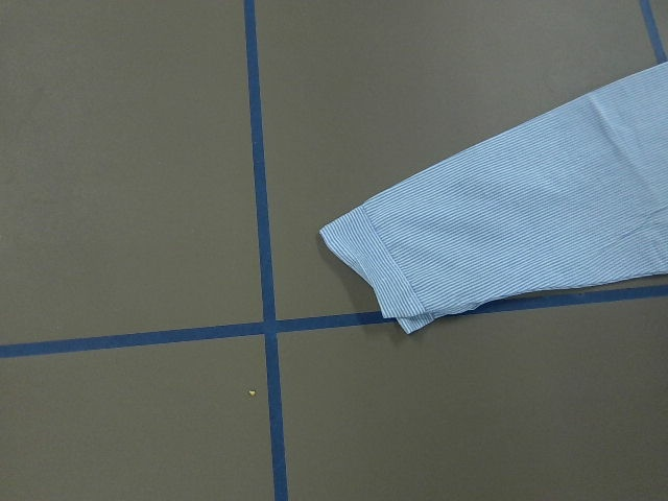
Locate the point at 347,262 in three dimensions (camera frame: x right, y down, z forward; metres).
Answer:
(0.010, 0.008, 0.405)

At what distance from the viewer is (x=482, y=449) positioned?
384 millimetres

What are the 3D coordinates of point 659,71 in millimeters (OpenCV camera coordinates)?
(317, -178, 471)

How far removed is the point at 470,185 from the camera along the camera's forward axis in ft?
1.411

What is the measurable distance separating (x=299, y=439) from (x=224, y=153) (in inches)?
9.82

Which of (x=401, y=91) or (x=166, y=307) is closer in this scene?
(x=166, y=307)

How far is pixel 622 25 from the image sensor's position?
484 millimetres

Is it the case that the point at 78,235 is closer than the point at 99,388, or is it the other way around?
the point at 99,388

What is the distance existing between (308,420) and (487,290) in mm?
181

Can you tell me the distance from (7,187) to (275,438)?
31.1 centimetres

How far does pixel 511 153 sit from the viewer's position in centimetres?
44.2

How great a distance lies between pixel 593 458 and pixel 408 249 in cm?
22.2

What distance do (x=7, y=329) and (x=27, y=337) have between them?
0.059 feet

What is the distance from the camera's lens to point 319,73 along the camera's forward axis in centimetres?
45.4

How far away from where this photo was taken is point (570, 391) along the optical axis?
39.7cm

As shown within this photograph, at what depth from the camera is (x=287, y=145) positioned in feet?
1.430

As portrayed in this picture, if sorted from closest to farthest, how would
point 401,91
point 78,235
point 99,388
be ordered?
point 99,388 → point 78,235 → point 401,91

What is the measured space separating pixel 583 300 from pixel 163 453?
366 mm

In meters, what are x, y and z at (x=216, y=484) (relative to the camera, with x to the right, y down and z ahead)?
(-0.090, 0.176, 0.369)

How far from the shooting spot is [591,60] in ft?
1.550

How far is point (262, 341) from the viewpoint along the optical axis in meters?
0.395

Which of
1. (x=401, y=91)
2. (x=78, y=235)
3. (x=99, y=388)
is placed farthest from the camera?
(x=401, y=91)
